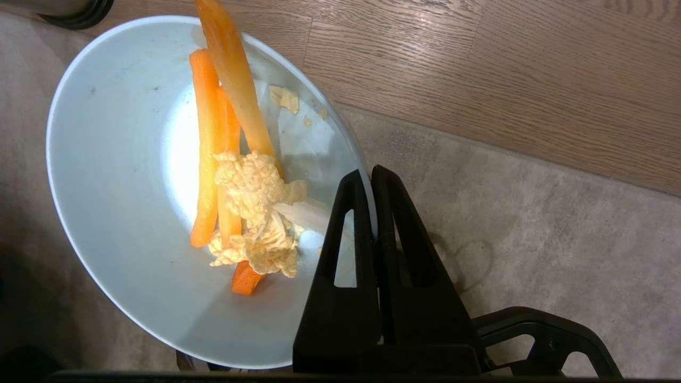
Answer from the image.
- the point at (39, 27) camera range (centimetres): 74.3
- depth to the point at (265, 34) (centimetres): 68.1
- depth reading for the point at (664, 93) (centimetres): 61.6
